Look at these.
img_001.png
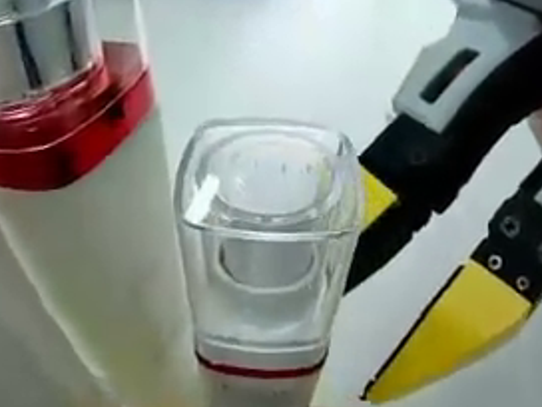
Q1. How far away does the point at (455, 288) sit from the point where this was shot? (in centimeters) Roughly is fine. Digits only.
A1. 10

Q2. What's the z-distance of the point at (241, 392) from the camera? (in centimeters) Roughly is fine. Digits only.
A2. 8

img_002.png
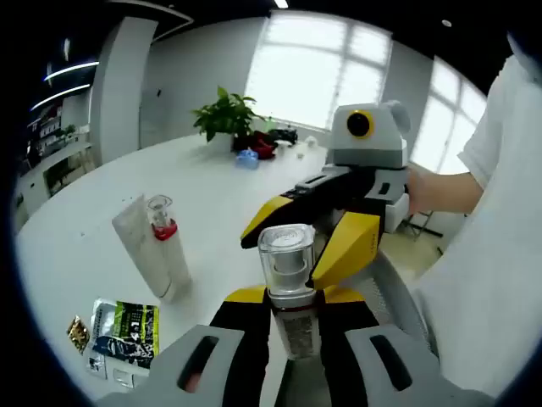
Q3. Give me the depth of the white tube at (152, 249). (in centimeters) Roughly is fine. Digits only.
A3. 18

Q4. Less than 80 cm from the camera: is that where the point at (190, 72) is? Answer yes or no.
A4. no

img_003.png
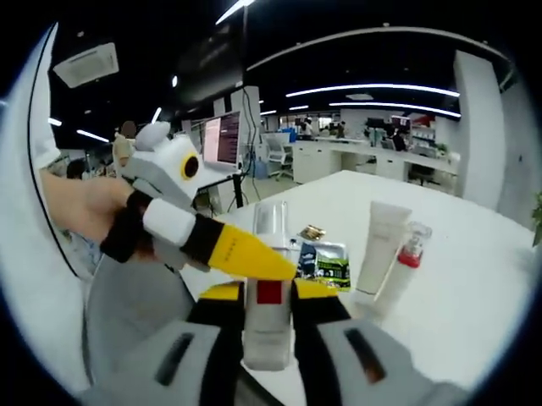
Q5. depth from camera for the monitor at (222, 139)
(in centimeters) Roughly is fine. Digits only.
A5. 71

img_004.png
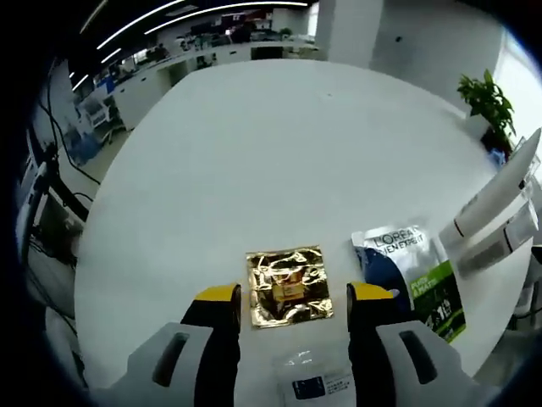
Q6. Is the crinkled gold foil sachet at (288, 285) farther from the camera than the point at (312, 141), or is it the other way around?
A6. point at (312, 141)

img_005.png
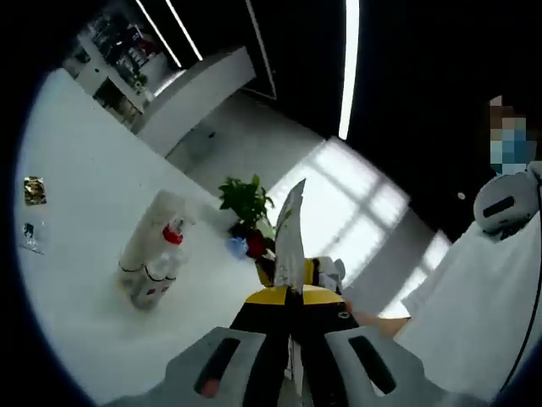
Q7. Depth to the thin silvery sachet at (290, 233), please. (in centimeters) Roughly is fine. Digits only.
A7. 12

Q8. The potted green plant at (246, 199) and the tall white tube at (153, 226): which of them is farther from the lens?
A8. potted green plant

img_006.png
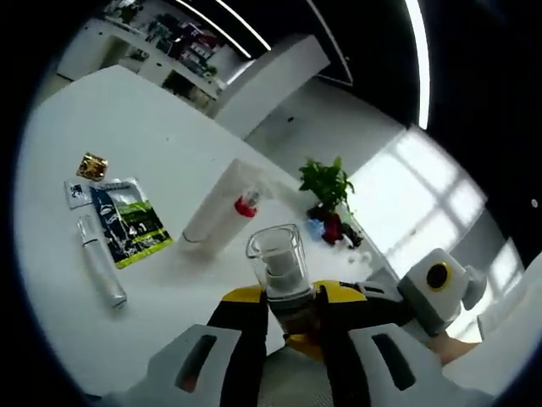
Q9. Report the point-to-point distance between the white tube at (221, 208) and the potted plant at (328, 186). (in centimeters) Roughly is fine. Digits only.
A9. 86

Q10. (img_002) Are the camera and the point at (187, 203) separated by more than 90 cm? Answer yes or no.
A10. no

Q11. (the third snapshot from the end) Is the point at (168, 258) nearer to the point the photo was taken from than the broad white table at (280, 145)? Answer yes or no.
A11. yes

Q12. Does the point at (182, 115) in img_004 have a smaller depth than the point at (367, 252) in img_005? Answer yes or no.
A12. yes

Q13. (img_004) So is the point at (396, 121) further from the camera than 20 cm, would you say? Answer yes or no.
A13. yes

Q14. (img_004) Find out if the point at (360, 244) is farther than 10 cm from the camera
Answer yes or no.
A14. yes

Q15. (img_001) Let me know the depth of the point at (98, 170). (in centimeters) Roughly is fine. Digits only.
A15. 7

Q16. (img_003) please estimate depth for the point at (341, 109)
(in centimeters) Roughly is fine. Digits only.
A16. 493

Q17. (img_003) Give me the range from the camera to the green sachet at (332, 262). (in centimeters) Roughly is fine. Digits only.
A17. 36

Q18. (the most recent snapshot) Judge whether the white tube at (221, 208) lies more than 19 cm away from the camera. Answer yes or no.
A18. yes

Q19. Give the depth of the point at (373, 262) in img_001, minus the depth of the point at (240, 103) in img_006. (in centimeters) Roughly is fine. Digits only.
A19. -219

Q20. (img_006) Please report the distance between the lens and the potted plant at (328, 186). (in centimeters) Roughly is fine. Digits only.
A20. 102

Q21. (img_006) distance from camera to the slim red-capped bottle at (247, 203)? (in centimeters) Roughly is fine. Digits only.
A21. 27

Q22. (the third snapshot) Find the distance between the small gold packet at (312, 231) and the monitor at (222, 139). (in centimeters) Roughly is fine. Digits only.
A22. 52

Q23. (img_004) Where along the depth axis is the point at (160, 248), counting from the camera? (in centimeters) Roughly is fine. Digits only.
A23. 14

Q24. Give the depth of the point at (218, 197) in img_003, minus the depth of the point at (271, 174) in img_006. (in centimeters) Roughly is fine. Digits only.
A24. 91

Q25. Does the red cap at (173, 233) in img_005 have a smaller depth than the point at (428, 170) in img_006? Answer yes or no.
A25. yes

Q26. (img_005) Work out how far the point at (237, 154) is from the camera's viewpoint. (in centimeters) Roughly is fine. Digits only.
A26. 273

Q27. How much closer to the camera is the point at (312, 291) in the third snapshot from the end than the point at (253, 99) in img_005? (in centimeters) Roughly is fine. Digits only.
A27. 292

